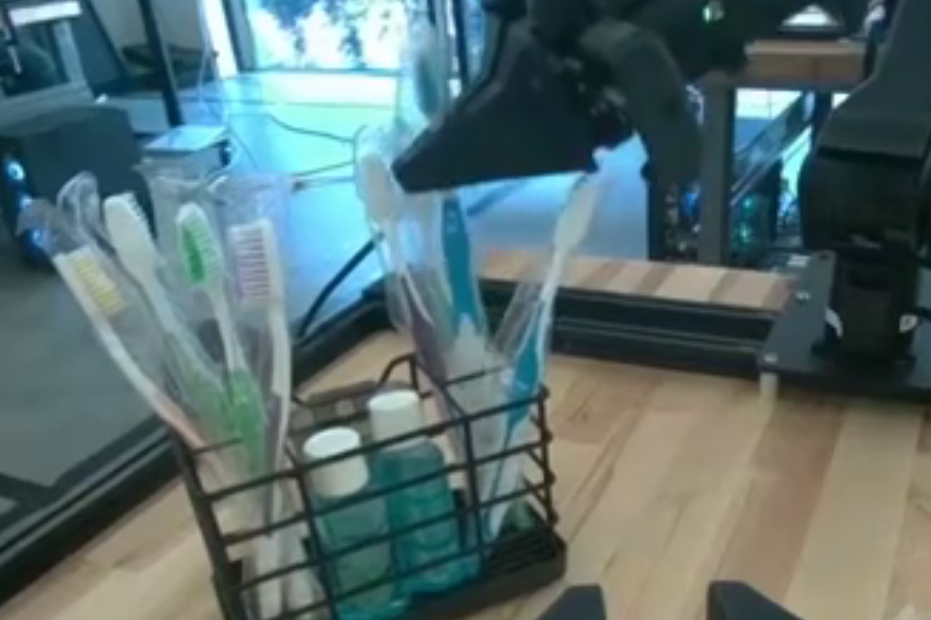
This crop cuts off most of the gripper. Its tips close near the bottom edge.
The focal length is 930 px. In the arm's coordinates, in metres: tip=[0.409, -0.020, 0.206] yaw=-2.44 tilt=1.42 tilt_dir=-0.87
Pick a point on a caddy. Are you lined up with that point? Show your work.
Caddy: pixel (385, 516)
Where the gripper would land, going straight down: below the picture
Error right in the picture: about -0.095 m
Error up in the picture: about 0.243 m
Picture right, in the arm's axes = (cos(yaw), sin(yaw)) = (cos(-2.44), sin(-2.44)) = (-0.764, -0.645)
Picture up, in the arm's axes = (-sin(yaw), cos(yaw)) = (0.645, -0.764)
Move = error right * picture right + error up * picture up = -0.095 * (-0.764, -0.645) + 0.243 * (0.645, -0.764) = (0.229, -0.124) m
Goal = tip + move = (0.409, -0.020) + (0.229, -0.124) = (0.638, -0.144) m
Length of the move = sqrt(0.229^2 + (-0.124)^2) = 0.260 m
Lined up (within 0.02 m)? 0.260 >= 0.02, so no
